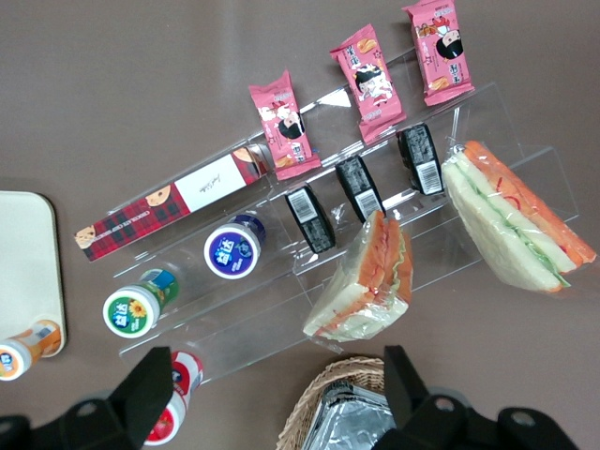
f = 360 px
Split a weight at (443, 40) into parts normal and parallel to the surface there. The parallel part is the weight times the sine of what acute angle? 1 degree.
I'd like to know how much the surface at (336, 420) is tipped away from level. 0 degrees.
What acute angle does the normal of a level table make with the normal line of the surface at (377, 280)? 62 degrees.
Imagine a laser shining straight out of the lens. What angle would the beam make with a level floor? 79 degrees.
